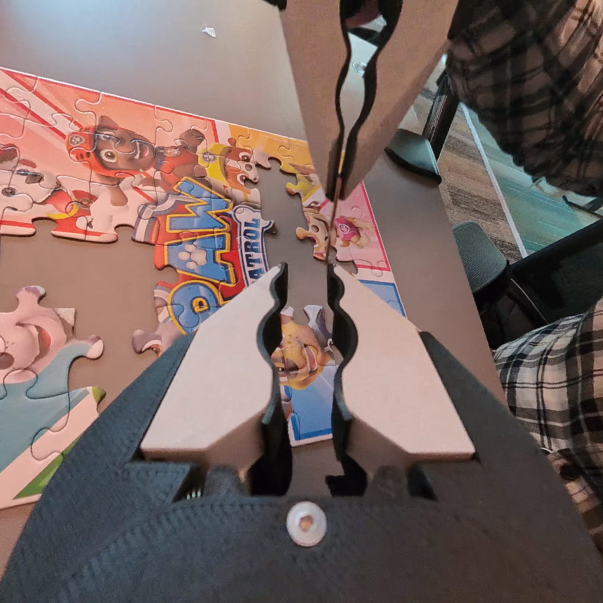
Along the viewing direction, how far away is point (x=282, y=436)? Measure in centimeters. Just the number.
16.2
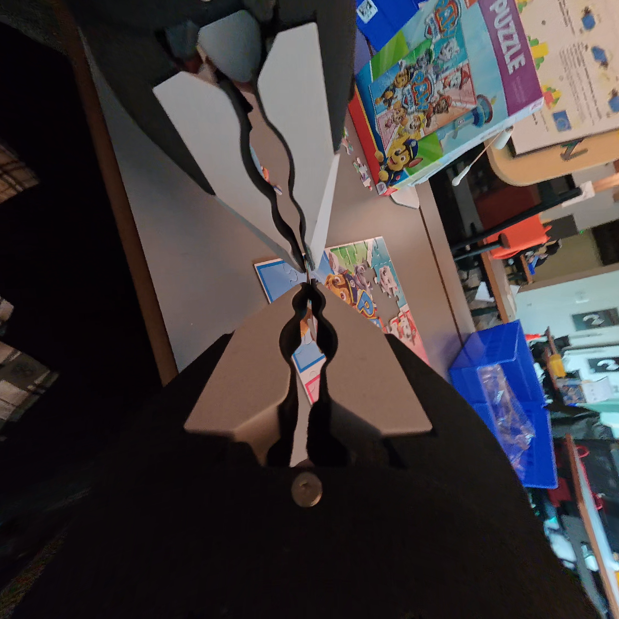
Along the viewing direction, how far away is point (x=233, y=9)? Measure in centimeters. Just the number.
9.1
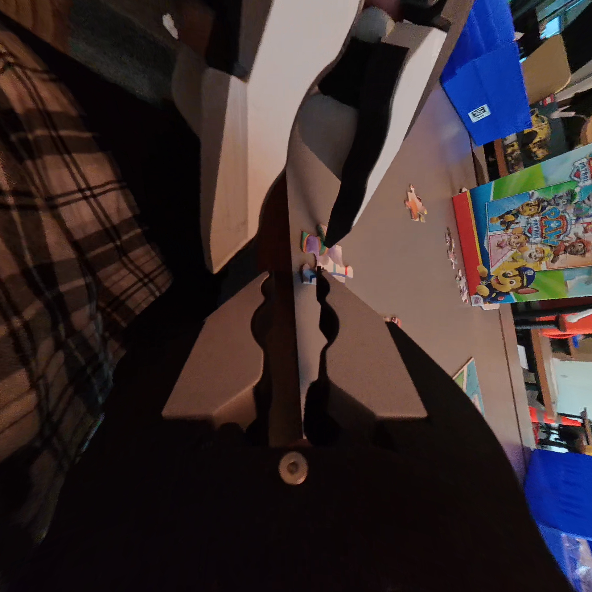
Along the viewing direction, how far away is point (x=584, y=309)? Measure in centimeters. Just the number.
107.5
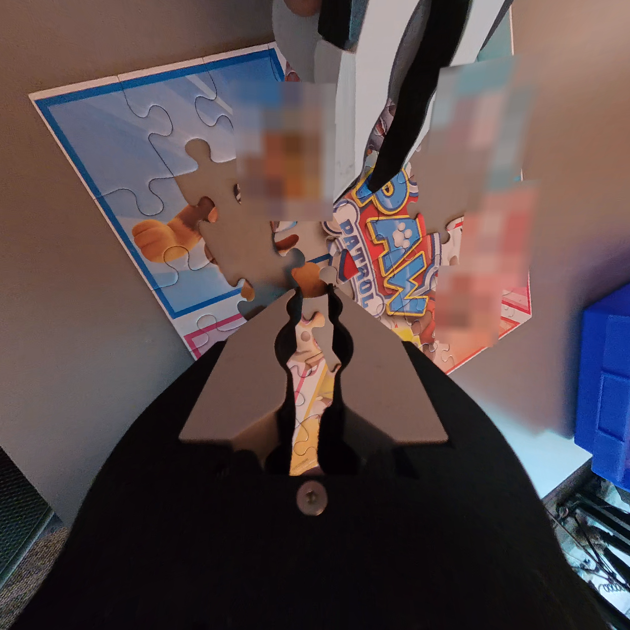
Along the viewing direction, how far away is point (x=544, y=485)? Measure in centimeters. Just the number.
33.5
